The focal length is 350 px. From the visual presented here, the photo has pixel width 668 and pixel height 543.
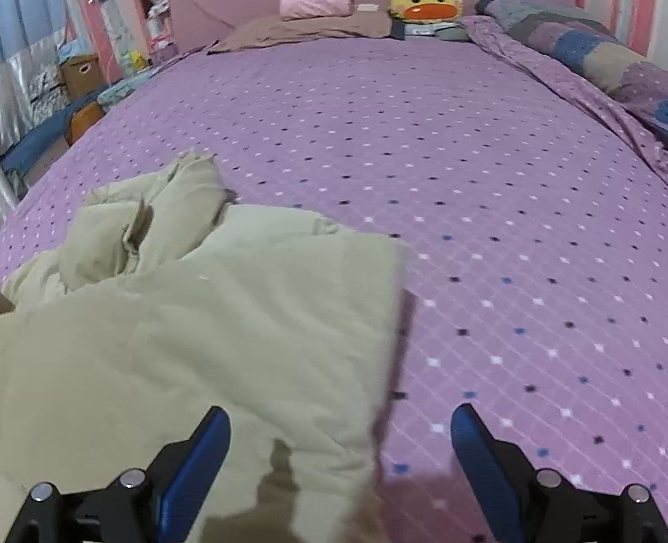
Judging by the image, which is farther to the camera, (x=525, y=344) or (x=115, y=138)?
(x=115, y=138)

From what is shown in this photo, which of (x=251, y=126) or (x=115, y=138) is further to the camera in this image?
(x=115, y=138)

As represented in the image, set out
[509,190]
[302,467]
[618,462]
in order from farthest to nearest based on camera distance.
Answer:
[509,190] → [618,462] → [302,467]

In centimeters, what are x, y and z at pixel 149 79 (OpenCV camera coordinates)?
(-70.8, -77.4, 107.7)

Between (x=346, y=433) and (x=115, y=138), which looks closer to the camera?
(x=346, y=433)

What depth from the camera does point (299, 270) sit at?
0.658 ft

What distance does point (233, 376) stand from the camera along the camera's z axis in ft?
0.55

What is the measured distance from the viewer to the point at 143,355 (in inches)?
7.01

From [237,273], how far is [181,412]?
3.35 inches

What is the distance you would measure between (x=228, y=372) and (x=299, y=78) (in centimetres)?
74.6

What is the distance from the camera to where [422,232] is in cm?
33.4

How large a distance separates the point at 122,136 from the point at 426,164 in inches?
26.31

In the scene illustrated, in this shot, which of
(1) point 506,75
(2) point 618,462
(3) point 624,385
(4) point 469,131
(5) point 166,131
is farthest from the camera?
(1) point 506,75

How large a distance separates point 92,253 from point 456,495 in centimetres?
36.1

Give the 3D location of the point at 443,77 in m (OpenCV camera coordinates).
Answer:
(0.247, -0.459, 0.694)

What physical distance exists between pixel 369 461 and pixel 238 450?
0.07m

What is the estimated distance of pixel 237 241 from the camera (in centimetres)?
27.6

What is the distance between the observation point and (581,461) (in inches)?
6.79

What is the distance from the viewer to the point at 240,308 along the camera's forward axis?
18.6 cm

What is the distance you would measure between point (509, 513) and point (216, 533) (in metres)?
0.13

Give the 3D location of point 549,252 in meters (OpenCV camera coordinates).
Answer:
(0.219, -0.026, 0.309)

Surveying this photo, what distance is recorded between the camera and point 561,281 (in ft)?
0.93

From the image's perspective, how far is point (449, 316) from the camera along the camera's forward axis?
26.8cm
